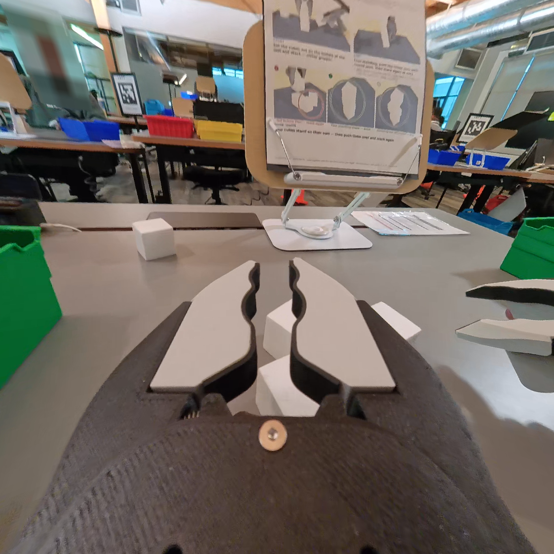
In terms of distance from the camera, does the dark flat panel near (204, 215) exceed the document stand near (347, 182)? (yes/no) Yes
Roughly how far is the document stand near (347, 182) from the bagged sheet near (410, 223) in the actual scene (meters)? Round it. 0.40 m
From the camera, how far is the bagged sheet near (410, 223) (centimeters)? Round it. 68 cm
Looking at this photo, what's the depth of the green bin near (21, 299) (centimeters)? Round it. 21 cm
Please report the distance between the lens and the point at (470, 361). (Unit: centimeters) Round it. 27 cm
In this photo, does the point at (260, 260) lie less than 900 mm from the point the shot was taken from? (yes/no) Yes
